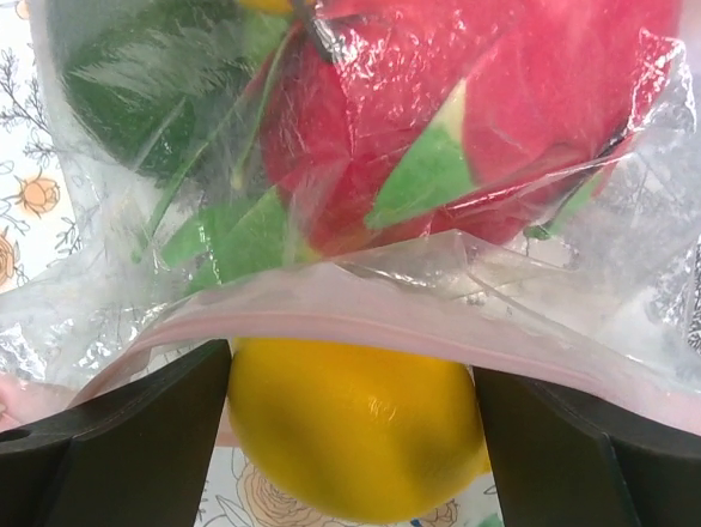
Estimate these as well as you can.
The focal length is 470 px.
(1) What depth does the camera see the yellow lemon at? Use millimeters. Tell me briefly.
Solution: Looks like 123 millimetres.
